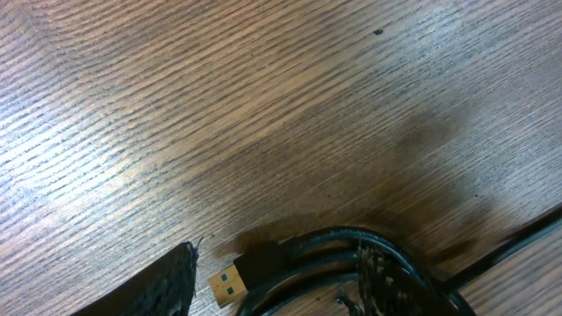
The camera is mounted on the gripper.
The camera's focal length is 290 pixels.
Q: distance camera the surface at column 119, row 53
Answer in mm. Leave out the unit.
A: 104
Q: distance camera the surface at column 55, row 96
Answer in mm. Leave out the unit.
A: 103
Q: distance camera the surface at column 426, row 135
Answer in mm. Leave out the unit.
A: 133
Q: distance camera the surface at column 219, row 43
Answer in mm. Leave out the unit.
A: 110
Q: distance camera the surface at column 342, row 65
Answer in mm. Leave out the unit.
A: 120
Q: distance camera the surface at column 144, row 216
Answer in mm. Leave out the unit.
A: 115
